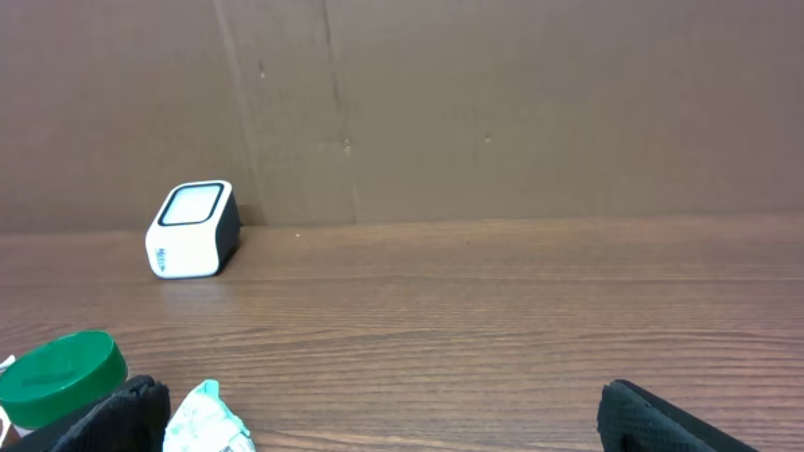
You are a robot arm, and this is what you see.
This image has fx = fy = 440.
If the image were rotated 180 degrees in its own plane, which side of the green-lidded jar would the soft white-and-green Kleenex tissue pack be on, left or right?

left

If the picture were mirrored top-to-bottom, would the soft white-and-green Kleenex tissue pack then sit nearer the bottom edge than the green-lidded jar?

no

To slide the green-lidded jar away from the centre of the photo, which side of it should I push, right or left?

right

